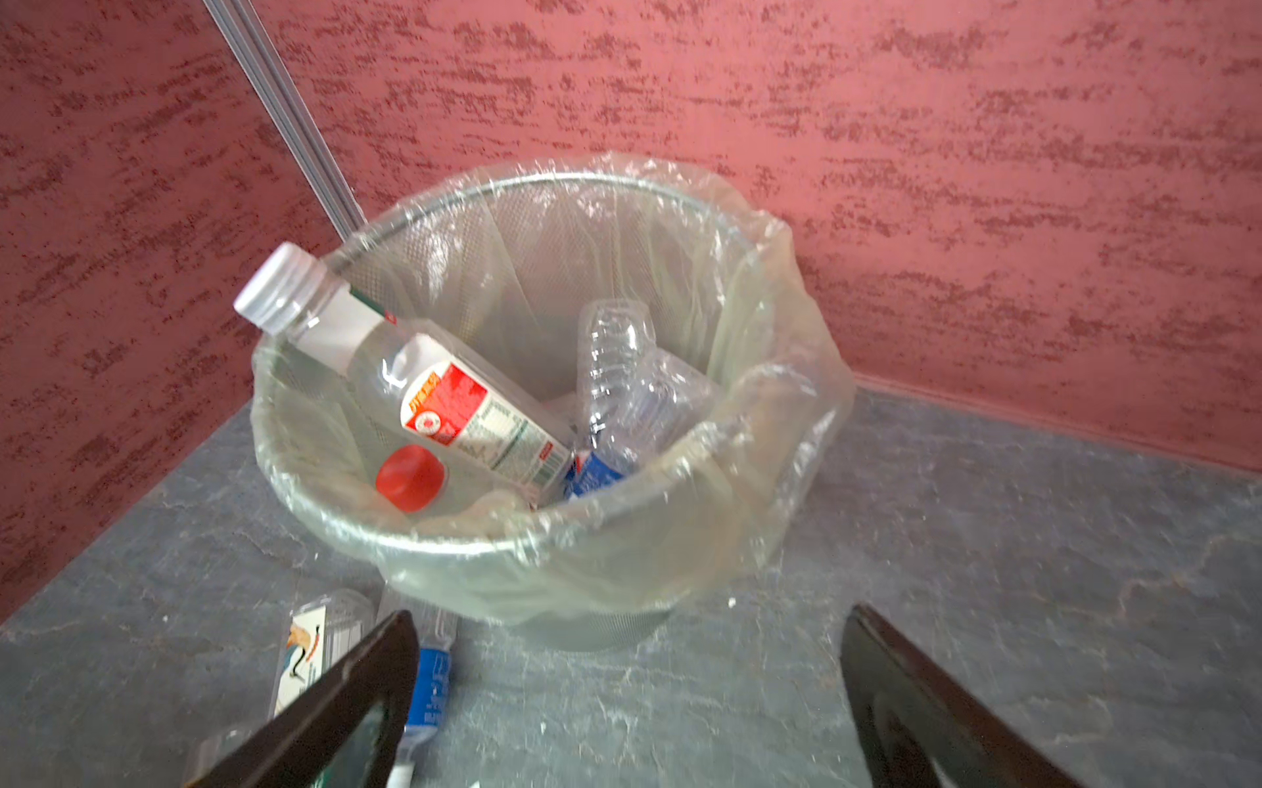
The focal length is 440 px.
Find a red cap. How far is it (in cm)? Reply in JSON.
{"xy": [409, 478], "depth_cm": 22.2}
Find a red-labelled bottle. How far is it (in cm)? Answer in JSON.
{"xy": [451, 402], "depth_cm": 25.7}
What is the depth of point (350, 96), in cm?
57.0
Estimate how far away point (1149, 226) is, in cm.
34.9
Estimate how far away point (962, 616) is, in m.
0.378
